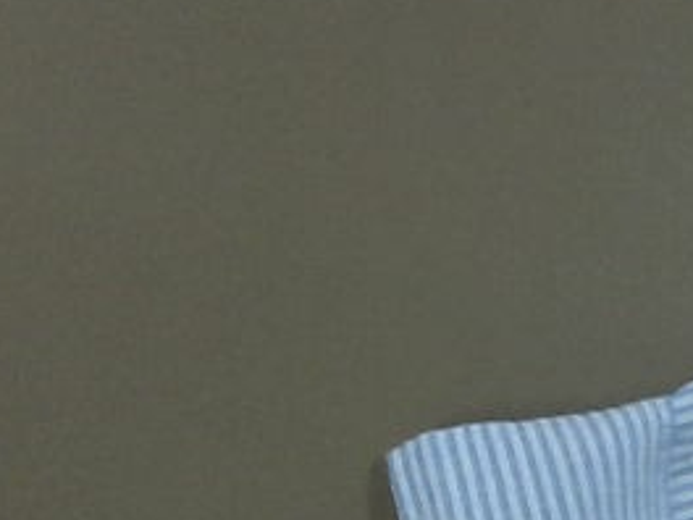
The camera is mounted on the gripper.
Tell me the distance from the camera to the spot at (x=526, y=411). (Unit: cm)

The depth is 18.2cm.

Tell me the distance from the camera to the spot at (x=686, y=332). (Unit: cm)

The depth is 18.7cm.

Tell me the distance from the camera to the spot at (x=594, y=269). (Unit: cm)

The depth is 18.9cm.

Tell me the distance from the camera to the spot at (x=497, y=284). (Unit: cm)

The depth is 18.7cm.

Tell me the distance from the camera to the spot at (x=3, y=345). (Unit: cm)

The depth is 18.0cm.

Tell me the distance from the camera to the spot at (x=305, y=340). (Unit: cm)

The depth is 18.3cm.

